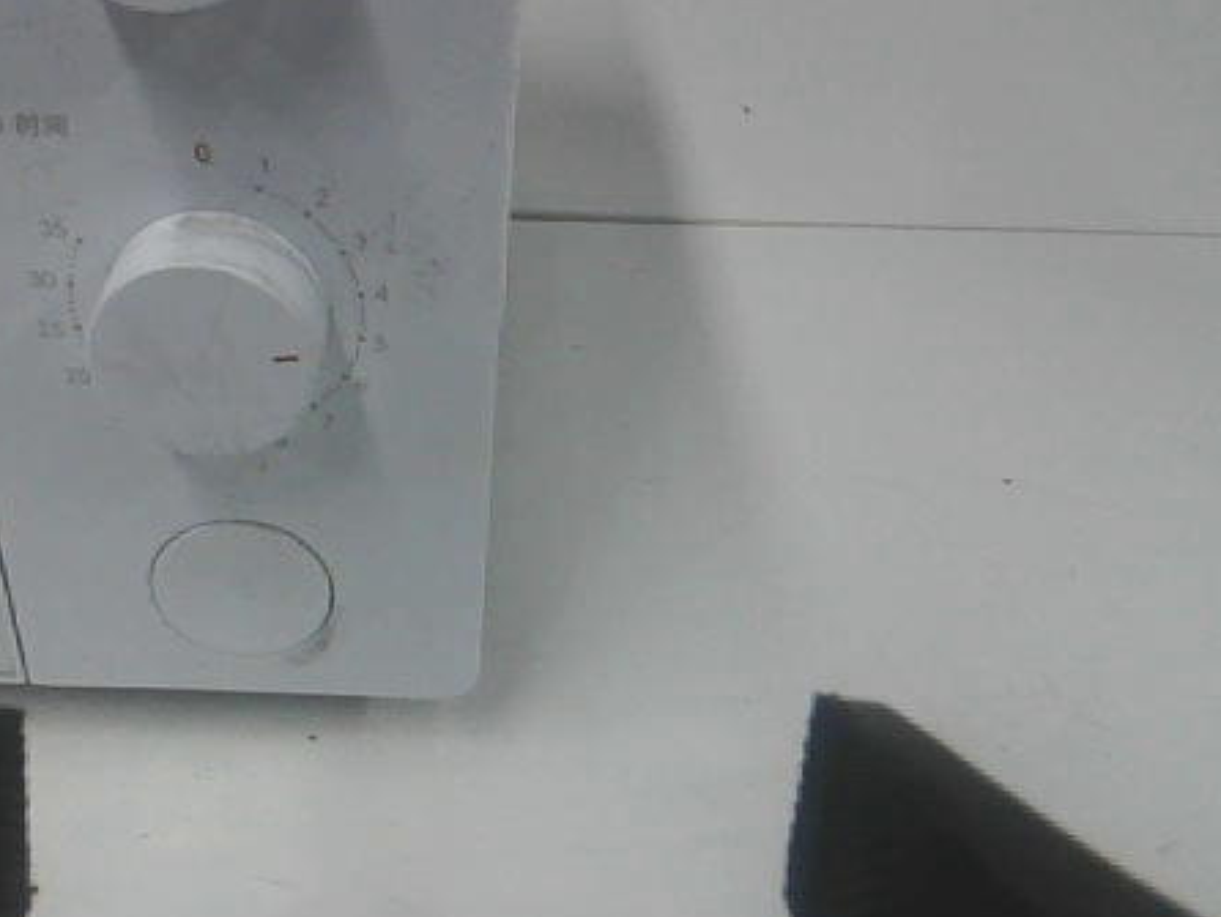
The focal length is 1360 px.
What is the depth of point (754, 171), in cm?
52.2
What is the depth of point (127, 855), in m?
0.270
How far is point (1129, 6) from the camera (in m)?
0.678
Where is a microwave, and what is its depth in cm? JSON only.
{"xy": [23, 203], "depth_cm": 21.7}
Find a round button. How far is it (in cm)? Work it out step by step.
Position in the image: (236, 587)
Edge pixels: (150, 580), (333, 596)
Span in the image = √((333 − 150)² + (596 − 580)²) = 184 px
Physical span ≈ 3.5 cm
Depth = focal length × physical span ÷ span in the image = 1360 × 3.5 ÷ 184 = 25.9 cm
